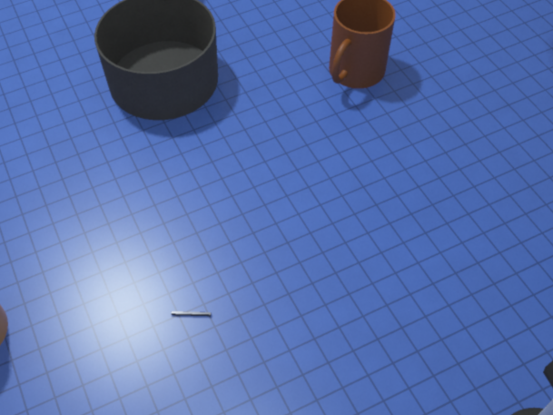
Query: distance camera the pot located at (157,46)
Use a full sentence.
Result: The distance between the lens and the pot located at (157,46) is 108.9 cm.
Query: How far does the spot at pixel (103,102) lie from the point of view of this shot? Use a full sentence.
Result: The spot at pixel (103,102) appears at a camera distance of 102.7 cm.
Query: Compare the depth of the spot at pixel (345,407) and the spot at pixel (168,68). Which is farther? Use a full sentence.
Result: In this photo, of the spot at pixel (345,407) and the spot at pixel (168,68), the more distant one is the spot at pixel (168,68).
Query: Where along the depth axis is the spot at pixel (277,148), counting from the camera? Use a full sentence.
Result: The camera depth at the spot at pixel (277,148) is 97.8 cm.
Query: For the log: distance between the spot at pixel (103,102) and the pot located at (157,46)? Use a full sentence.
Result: The distance separating the spot at pixel (103,102) and the pot located at (157,46) is roughly 13.3 cm.
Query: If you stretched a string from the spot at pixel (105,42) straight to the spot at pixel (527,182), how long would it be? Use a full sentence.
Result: A straight line from the spot at pixel (105,42) to the spot at pixel (527,182) would be 61.8 cm long.
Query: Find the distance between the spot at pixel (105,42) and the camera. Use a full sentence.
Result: The z-distance from the camera to the spot at pixel (105,42) is 101.5 cm.
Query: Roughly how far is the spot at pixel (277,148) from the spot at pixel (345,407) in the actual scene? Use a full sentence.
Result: Taking depth into account, the spot at pixel (277,148) and the spot at pixel (345,407) are 37.1 cm apart.
